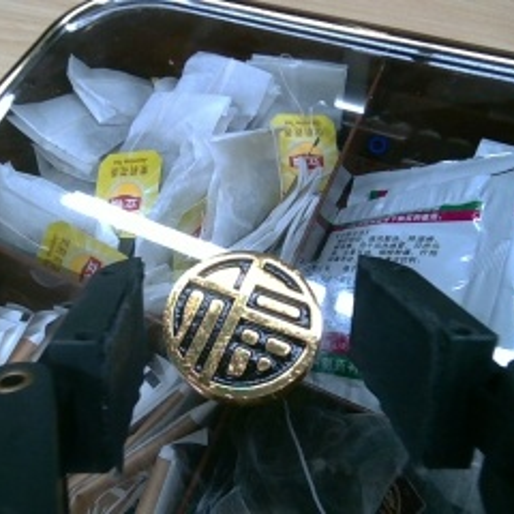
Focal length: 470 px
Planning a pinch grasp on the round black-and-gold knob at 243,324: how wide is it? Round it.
I'd say 1 in.

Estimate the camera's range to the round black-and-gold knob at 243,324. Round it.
Roughly 3 in from the viewpoint.

